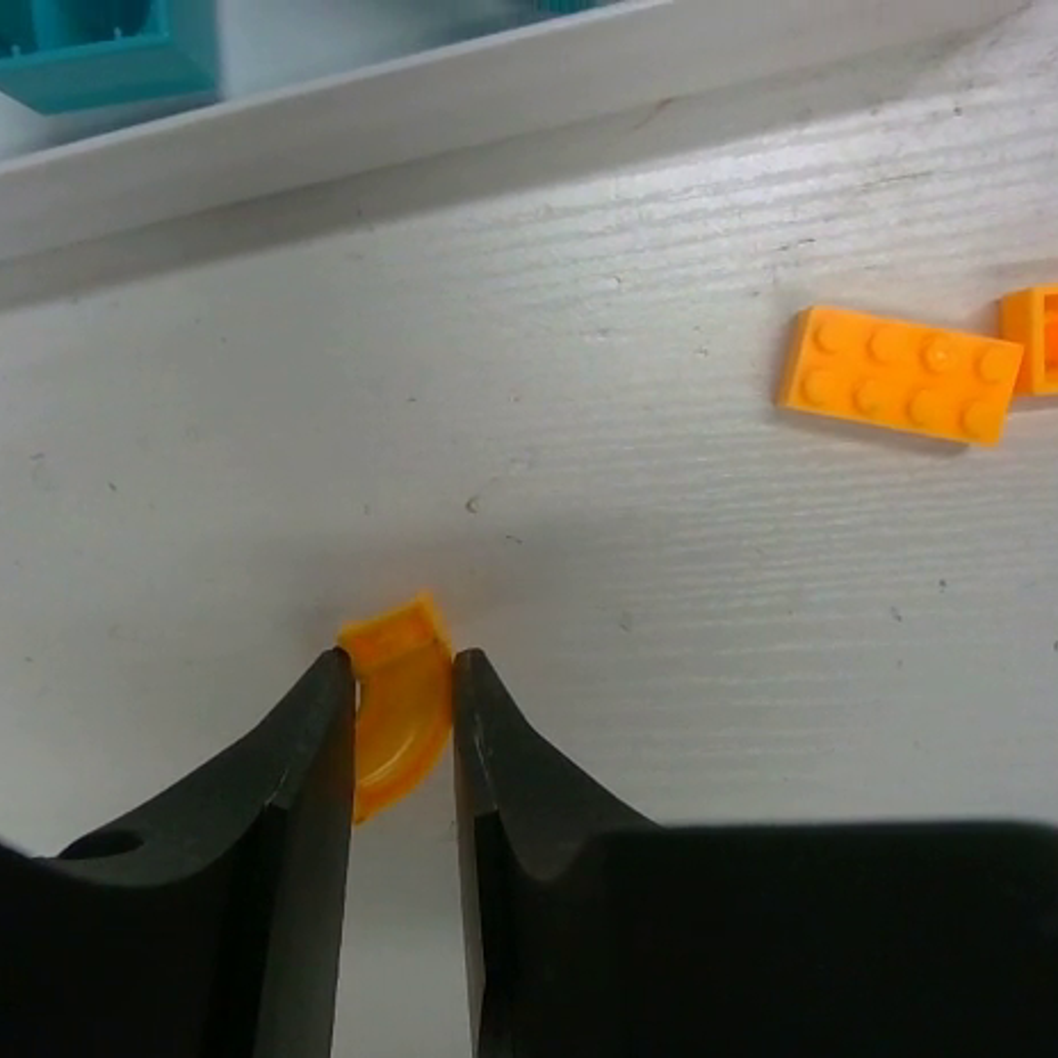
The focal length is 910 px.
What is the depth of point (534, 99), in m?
0.130
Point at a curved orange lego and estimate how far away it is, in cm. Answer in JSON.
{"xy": [393, 730], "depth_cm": 15.2}
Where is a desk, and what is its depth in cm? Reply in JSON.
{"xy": [49, 457], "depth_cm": 16.7}
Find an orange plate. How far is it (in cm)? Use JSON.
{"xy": [901, 377], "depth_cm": 13.6}
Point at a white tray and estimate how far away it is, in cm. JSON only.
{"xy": [391, 126], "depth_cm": 13.0}
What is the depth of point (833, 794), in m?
0.156
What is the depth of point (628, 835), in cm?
3.4
